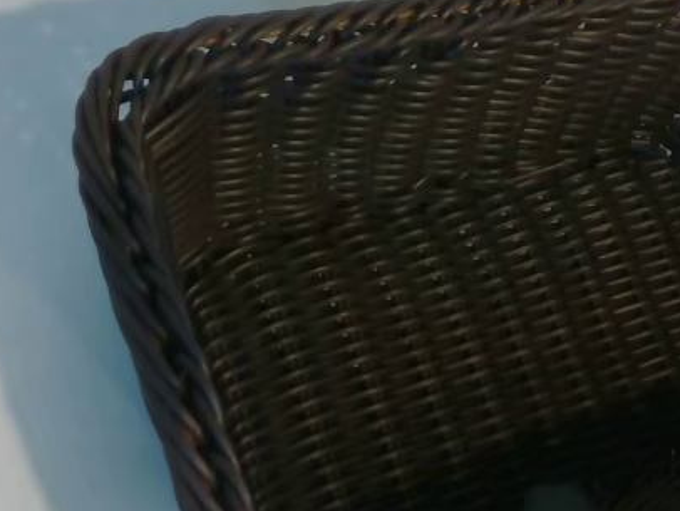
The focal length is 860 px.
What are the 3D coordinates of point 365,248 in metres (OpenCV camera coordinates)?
(0.006, -0.001, 0.188)

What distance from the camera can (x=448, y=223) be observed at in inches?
7.75

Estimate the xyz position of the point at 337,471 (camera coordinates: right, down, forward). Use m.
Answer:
(0.000, 0.044, 0.179)

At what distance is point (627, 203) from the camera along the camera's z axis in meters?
0.214

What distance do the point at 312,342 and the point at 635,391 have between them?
83 mm

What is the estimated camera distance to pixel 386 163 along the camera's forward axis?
0.588 feet

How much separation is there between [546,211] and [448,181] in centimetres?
3.0

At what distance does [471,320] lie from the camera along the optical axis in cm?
19.8

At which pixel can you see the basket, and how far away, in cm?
(518,340), 20.1 cm

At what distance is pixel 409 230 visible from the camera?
192 mm

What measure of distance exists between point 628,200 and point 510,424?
6.5 centimetres

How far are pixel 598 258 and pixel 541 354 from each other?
0.029 m

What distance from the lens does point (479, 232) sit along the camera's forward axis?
20.1 cm

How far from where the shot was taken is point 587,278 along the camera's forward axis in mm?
209

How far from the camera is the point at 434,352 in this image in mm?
193
